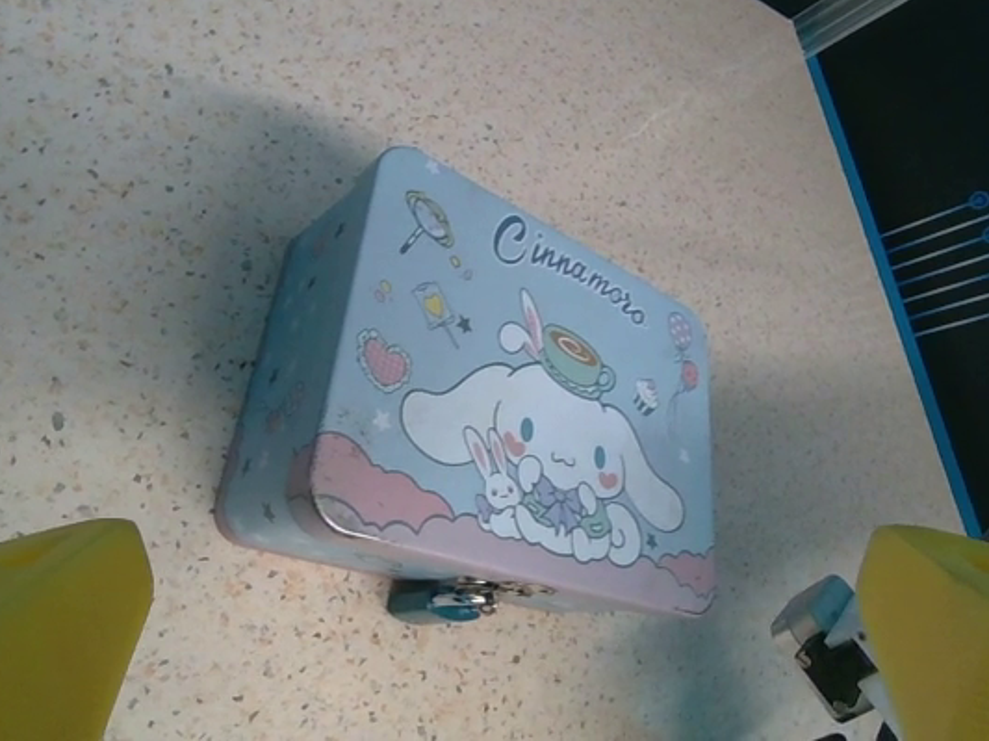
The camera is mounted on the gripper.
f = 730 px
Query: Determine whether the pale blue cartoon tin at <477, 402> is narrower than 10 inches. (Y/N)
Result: Y.
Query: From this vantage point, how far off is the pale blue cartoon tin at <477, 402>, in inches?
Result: About 9.0 inches.
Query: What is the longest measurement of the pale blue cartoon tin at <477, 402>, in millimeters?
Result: About 182 millimeters.
